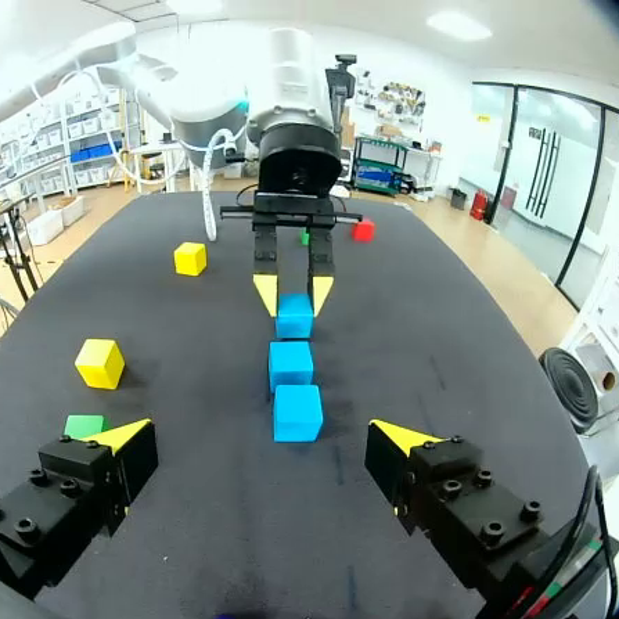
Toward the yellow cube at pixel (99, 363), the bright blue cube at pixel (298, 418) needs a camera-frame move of 15.2 cm to the left, 2.9 cm up and 2.0 cm forward.
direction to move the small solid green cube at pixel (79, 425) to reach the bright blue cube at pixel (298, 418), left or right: right
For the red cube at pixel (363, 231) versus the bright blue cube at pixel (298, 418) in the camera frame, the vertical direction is up.
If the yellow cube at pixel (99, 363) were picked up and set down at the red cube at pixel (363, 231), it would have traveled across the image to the right.
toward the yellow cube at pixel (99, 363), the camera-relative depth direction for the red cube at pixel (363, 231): closer
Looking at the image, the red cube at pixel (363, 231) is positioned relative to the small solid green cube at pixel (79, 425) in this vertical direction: up.
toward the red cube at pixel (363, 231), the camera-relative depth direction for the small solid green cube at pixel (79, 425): farther
